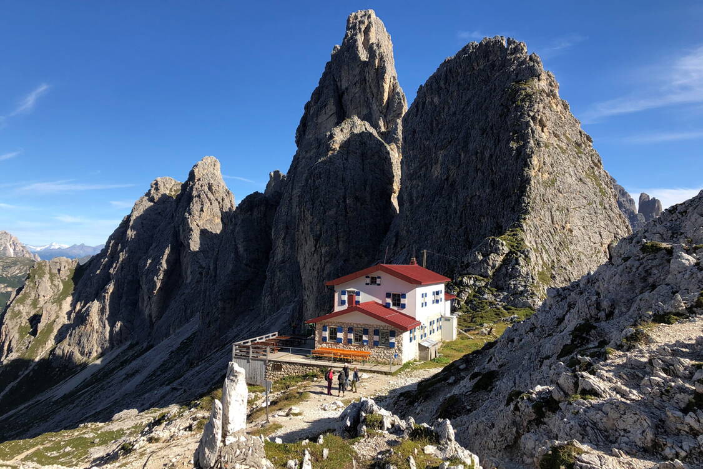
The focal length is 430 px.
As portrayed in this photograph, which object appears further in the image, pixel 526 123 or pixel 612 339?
pixel 526 123

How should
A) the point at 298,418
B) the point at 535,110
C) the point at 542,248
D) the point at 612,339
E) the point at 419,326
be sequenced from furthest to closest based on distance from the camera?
1. the point at 535,110
2. the point at 542,248
3. the point at 419,326
4. the point at 298,418
5. the point at 612,339

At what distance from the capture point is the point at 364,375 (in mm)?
32781

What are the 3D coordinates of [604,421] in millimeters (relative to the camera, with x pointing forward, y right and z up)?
(13219, 7856, -5812)

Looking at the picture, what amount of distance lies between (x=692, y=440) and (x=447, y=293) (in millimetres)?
41538

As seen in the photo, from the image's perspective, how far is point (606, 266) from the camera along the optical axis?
22609 mm

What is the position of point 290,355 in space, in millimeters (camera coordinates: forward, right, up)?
(38031, -5490, -10813)

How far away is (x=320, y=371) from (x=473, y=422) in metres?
18.6

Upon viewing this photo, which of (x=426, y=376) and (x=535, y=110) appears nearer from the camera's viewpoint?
(x=426, y=376)

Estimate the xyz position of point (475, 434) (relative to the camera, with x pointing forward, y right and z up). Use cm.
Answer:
(1747, 508, -822)

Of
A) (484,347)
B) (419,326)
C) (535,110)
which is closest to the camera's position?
(484,347)

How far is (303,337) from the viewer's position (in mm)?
46719

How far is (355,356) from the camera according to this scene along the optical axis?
116ft

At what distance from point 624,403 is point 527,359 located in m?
8.34

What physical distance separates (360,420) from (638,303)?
519 inches

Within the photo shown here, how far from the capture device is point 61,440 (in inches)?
1900

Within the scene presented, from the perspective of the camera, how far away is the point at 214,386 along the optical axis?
178ft

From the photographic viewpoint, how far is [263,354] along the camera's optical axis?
127ft

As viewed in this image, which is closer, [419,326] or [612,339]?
[612,339]

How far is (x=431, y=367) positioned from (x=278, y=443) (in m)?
19.5

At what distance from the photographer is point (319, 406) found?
88.8 feet

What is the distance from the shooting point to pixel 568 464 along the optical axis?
39.9 feet

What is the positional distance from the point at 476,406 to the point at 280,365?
20079 millimetres
